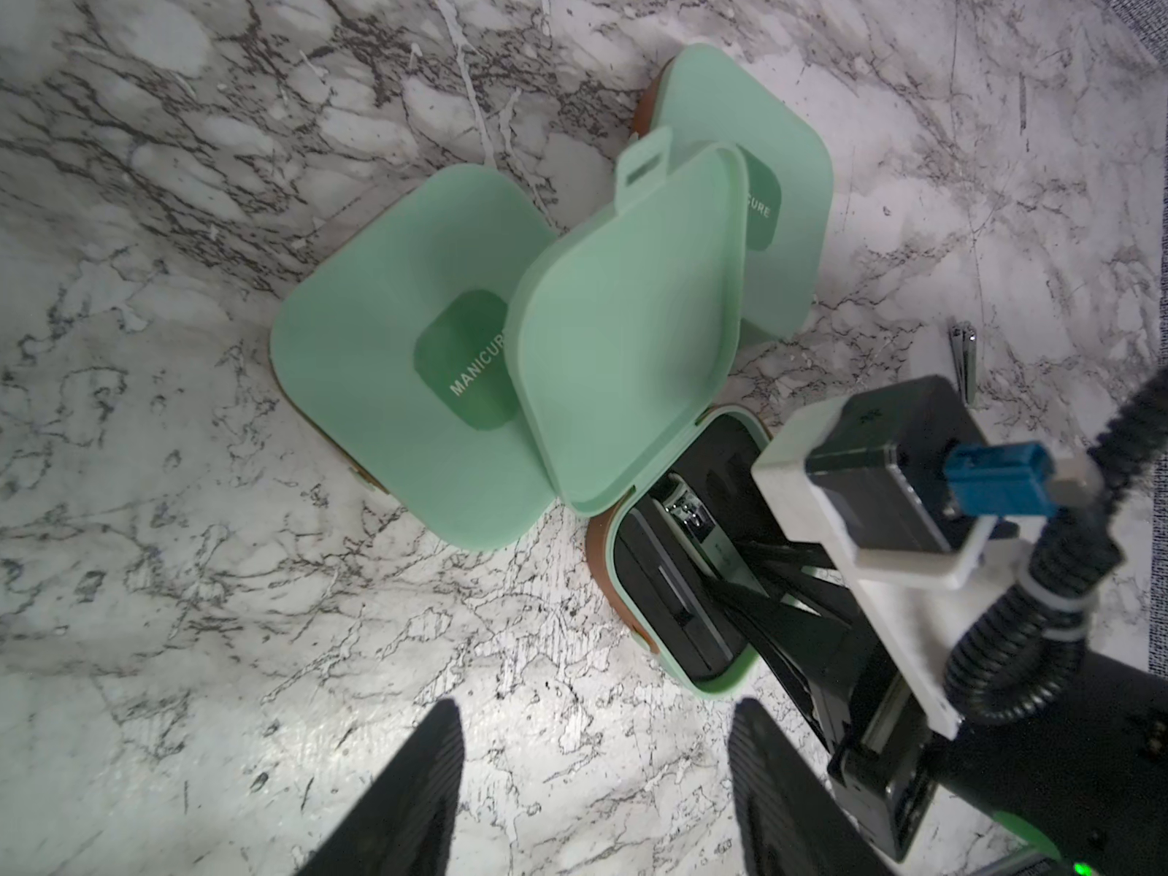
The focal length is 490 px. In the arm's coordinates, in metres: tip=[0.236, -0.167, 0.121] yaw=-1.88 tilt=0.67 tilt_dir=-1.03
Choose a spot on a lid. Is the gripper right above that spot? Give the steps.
Lid: at (623, 308)
Going straight down, the gripper lands at: (456, 587)
Error right in the picture ≈ 0.041 m
Error up in the picture ≈ 0.094 m
Picture right, in the arm's axes = (cos(yaw), sin(yaw)) = (cos(-1.88), sin(-1.88)) = (-0.304, -0.953)
Picture up, in the arm's axes = (-sin(yaw), cos(yaw)) = (0.953, -0.304)
Move = error right × picture right + error up × picture up = 0.041 × (-0.304, -0.953) + 0.094 × (0.953, -0.304) = (0.077, -0.068) m
Target = tip + move = (0.236, -0.167) + (0.077, -0.068) = (0.313, -0.235) m
Distance to move = √(0.077² + (-0.068)²) = 0.103 m
Lined up (within 0.02 m)? 0.103 ≥ 0.02, so no
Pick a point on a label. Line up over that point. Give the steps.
Label: at (458, 357)
Going straight down, the gripper lands at: (456, 587)
Error right in the picture ≈ -0.006 m
Error up in the picture ≈ 0.080 m
Picture right, in the arm's axes = (cos(yaw), sin(yaw)) = (cos(-1.88), sin(-1.88)) = (-0.304, -0.953)
Picture up, in the arm's axes = (-sin(yaw), cos(yaw)) = (0.953, -0.304)
Move = error right × picture right + error up × picture up = -0.006 × (-0.304, -0.953) + 0.080 × (0.953, -0.304) = (0.078, -0.019) m
Target = tip + move = (0.236, -0.167) + (0.078, -0.019) = (0.314, -0.186) m
Distance to move = √(0.078² + (-0.019)²) = 0.080 m
Lined up before moving (within 0.02 m)? 0.080 ≥ 0.02, so no
